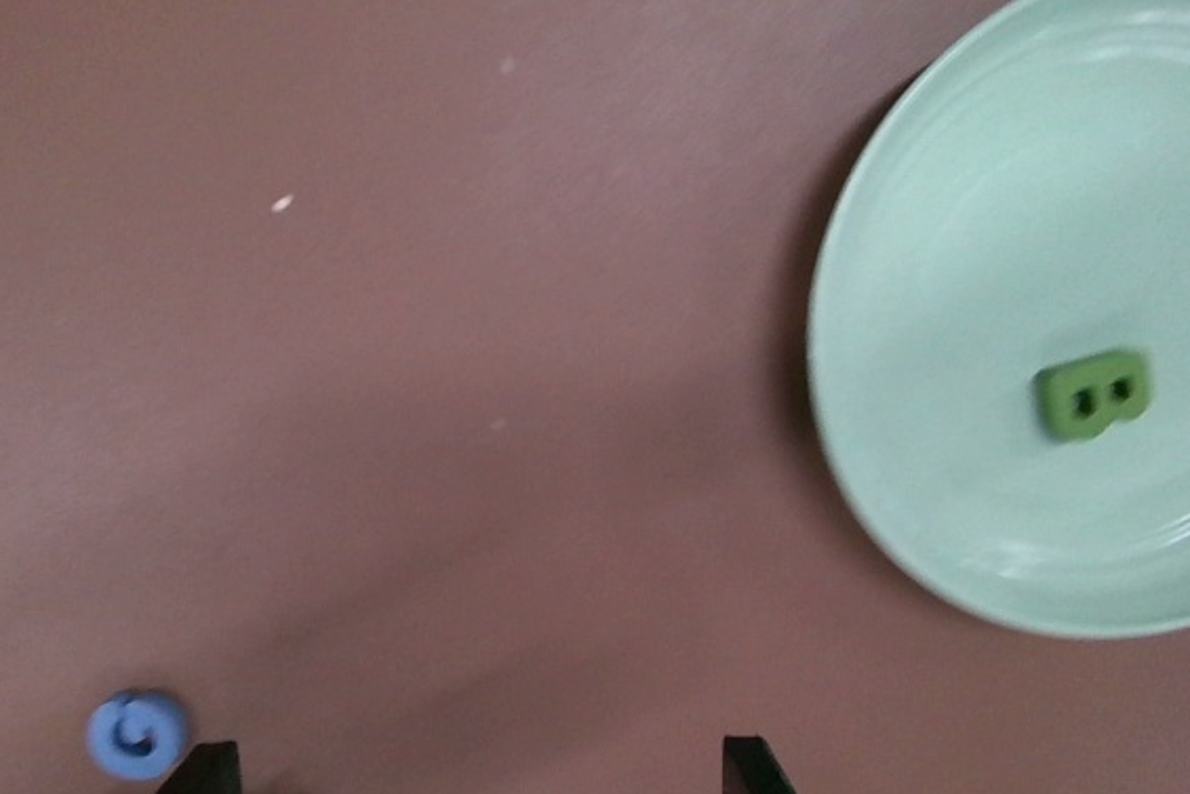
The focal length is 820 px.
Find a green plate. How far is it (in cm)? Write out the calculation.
Location: (910, 264)
Endpoints: (1005, 7), (1005, 624)
Apparent size = 624 - 7 = 617 px
True size ≈ 18.2 cm
Depth = focal length * true size / apparent size = 820 * 18.2 / 617 = 24.2 cm
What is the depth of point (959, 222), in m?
0.251
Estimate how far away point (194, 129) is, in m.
0.252
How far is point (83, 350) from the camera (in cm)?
26.7
